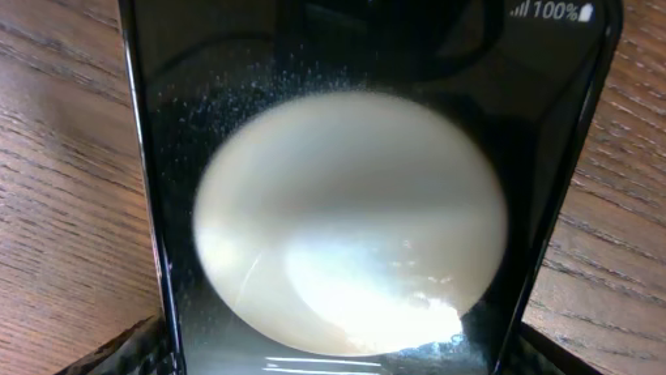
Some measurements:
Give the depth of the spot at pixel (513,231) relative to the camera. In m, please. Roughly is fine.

0.07 m

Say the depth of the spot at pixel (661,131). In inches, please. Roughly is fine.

3 in

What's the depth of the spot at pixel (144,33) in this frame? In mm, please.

62 mm

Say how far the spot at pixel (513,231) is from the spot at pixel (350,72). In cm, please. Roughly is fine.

4 cm

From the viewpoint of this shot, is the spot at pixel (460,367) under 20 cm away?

Yes

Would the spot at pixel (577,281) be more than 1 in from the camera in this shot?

Yes

